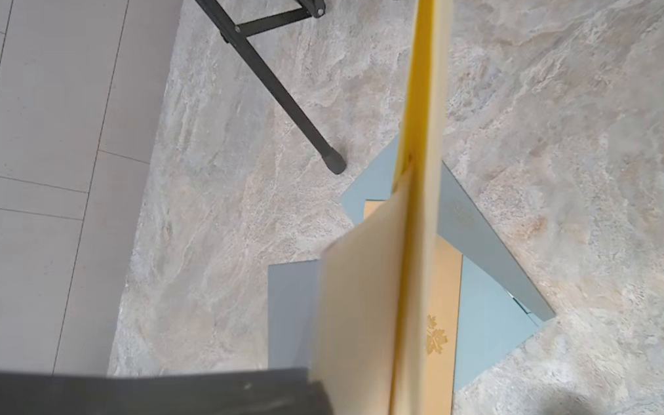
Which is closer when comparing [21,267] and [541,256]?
[541,256]

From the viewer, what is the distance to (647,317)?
29.3cm

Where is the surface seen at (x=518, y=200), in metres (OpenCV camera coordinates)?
(0.165, -0.005, 0.366)

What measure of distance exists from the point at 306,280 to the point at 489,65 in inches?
11.11

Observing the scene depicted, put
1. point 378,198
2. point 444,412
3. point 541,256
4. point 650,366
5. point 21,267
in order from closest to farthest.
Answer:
point 650,366 < point 541,256 < point 444,412 < point 378,198 < point 21,267

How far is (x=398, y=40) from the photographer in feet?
1.538

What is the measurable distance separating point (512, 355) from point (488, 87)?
22.7 centimetres

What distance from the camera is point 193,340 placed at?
1.979 feet

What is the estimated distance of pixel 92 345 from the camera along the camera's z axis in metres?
0.766

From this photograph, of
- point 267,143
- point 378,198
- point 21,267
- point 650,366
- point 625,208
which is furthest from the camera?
point 21,267

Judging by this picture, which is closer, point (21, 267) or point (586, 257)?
point (586, 257)

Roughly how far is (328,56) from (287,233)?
19.8cm

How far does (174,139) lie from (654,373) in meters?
0.644

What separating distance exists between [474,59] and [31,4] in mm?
577

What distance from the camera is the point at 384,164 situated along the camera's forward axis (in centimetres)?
45.7

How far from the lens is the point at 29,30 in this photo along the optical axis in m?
0.653

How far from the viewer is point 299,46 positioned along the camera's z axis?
1.831 feet

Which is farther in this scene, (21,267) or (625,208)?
(21,267)

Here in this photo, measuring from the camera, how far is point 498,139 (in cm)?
38.5

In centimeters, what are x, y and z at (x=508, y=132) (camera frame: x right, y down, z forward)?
(16.1, -6.3, 38.1)

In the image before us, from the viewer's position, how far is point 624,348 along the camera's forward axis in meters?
0.299

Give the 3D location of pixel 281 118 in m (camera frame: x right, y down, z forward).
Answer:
(-0.056, -0.099, 0.560)

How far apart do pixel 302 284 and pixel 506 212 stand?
23.9 centimetres
